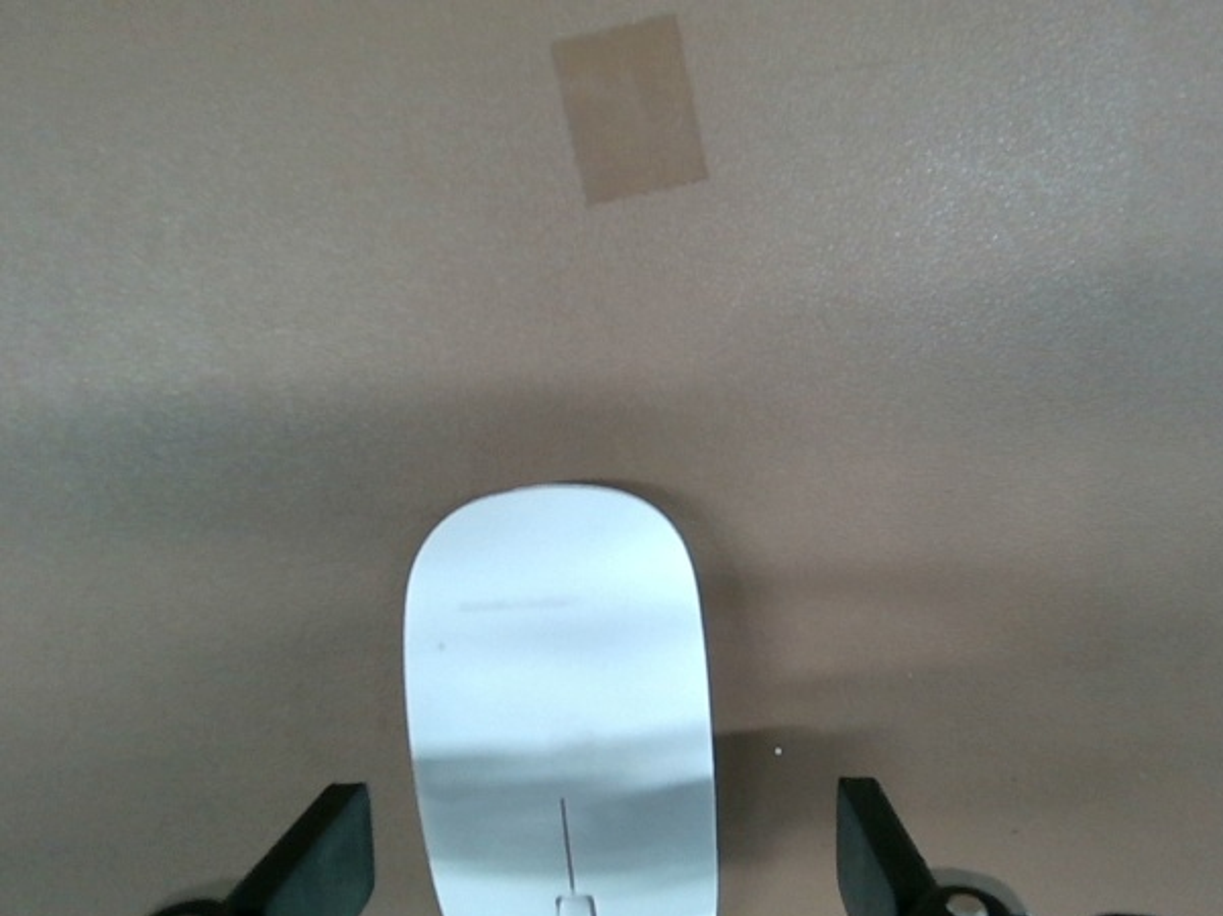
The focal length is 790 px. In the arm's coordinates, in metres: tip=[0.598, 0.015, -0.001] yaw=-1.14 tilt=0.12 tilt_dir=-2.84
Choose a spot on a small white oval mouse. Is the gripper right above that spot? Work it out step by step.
Small white oval mouse: at (554, 642)
Where the gripper would land: (608, 794)
Error right in the picture ≈ -0.010 m
Error up in the picture ≈ 0.034 m
Picture right, in the arm's axes = (cos(yaw), sin(yaw)) = (cos(-1.14), sin(-1.14)) = (0.418, -0.909)
Picture up, in the arm's axes = (-sin(yaw), cos(yaw)) = (0.909, 0.418)
Move = error right × picture right + error up × picture up = -0.010 × (0.418, -0.909) + 0.034 × (0.909, 0.418) = (0.027, 0.023) m
New position = tip + move = (0.598, 0.015) + (0.027, 0.023) = (0.625, 0.038) m
Distance to move = √(0.027² + 0.023²) = 0.035 m
Lined up (within 0.02 m)? 0.035 ≥ 0.02, so no
